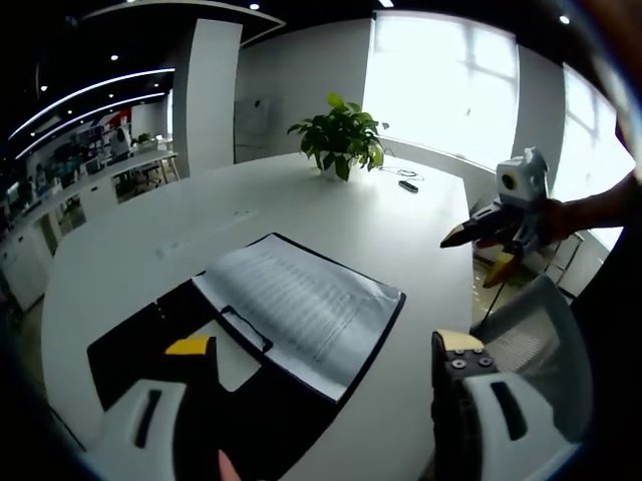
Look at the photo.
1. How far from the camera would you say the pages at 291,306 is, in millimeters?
297 mm
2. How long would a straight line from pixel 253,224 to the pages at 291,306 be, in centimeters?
28.1 cm
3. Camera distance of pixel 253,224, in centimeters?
50.8 cm
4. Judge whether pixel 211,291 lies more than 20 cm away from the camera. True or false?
true
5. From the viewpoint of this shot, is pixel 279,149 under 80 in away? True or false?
false
